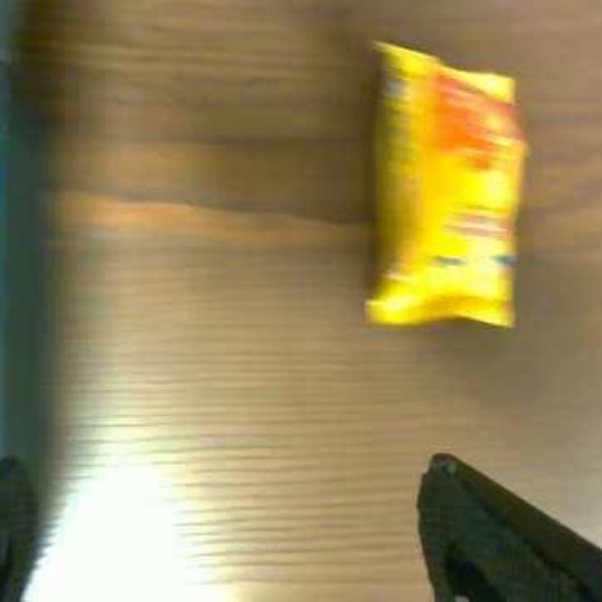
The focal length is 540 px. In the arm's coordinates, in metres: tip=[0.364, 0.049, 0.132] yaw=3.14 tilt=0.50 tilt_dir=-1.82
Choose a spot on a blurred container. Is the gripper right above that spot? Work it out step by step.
Blurred container: at (30, 234)
Where the gripper would land: (178, 397)
Error right in the image ≈ -0.063 m
Error up in the image ≈ 0.070 m
Image right, in the arm's axes = (cos(yaw), sin(yaw)) = (cos(3.14), sin(3.14)) = (-1.000, 0.002)
Image up, in the arm's axes = (-sin(yaw), cos(yaw)) = (-0.002, -1.000)
Move = error right * image right + error up * image up = -0.063 * (-1.000, 0.002) + 0.070 * (-0.002, -1.000) = (0.063, -0.070) m
Target = tip + move = (0.364, 0.049) + (0.063, -0.070) = (0.427, -0.021) m
Distance to move = sqrt(0.063^2 + (-0.070)^2) = 0.094 m
Lined up (within 0.02 m)? 0.094 >= 0.02, so no
